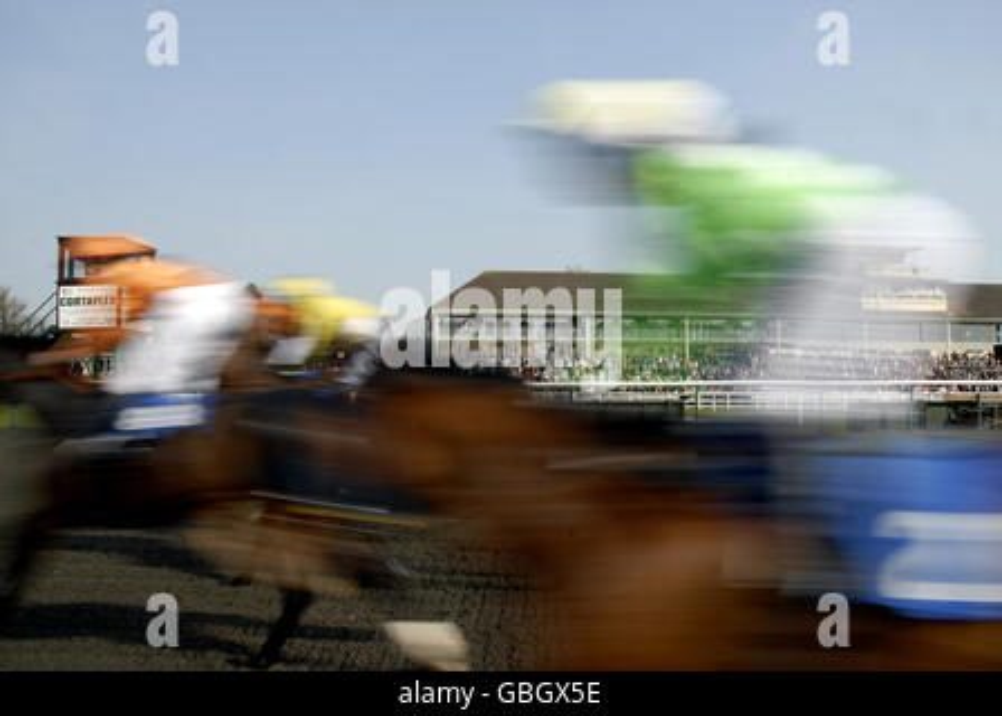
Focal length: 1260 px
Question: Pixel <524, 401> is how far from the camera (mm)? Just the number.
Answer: 3544

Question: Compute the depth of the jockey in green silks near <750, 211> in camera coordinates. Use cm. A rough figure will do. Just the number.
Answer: 318

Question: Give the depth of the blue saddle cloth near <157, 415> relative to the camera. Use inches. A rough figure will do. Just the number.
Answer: 189

